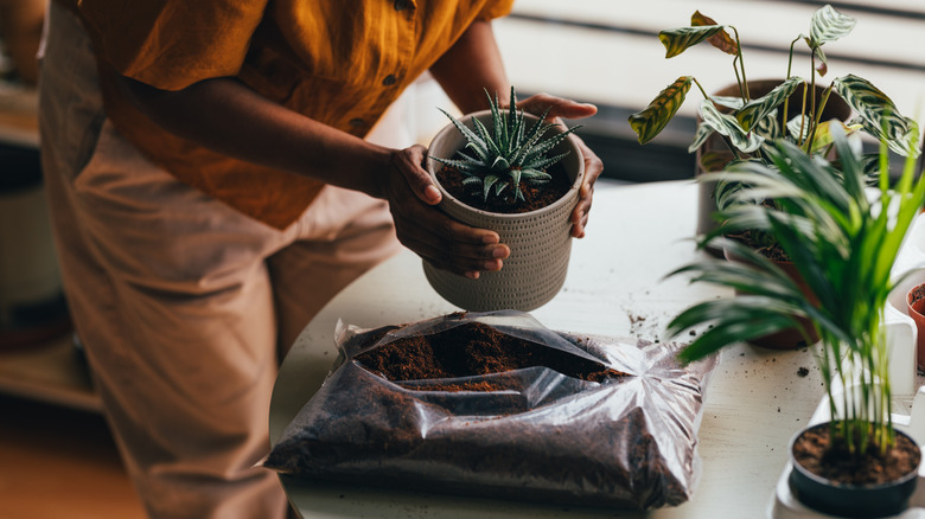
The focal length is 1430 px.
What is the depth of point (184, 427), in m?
1.773
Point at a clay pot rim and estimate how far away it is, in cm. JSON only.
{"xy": [503, 215], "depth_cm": 132.1}
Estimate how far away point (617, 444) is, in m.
1.218
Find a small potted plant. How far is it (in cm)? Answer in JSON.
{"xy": [509, 202], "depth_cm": 135.1}
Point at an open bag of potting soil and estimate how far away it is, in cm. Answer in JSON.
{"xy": [502, 414], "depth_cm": 126.2}
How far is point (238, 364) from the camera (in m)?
1.749
